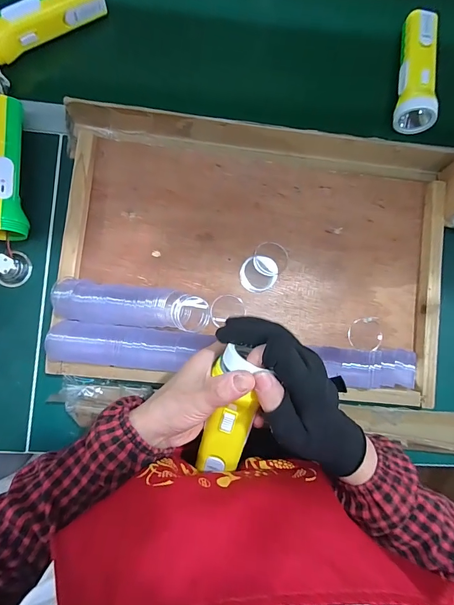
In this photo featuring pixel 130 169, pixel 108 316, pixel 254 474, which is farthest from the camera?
pixel 130 169

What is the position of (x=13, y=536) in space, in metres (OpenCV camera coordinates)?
(-0.177, 0.194, 0.284)

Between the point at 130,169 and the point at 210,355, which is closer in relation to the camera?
the point at 210,355

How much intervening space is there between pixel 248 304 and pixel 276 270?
59 mm

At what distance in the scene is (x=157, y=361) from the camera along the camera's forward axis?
0.388 meters

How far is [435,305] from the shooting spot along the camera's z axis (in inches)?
17.33

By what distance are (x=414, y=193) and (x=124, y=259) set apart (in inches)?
15.77

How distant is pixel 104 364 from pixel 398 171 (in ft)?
1.496

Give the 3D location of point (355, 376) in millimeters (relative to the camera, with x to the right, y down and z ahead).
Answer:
(150, 87, 404)

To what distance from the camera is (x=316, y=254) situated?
1.503 feet

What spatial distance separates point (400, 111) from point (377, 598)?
1.753 feet

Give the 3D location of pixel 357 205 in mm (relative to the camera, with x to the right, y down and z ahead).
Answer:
(176, -132, 464)

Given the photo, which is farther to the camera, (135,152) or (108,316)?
(135,152)

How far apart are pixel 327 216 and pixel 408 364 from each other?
214 mm

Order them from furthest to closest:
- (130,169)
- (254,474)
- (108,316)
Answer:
(130,169) > (108,316) > (254,474)

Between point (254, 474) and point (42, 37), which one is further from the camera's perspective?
point (42, 37)

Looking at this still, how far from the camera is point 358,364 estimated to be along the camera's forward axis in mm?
406

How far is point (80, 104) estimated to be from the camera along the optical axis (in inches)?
15.78

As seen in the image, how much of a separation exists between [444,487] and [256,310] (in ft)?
1.655

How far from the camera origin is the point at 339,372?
0.403m

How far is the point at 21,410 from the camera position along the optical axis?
41.5cm

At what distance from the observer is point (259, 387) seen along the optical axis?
269 mm

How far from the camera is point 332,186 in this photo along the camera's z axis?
1.519 feet
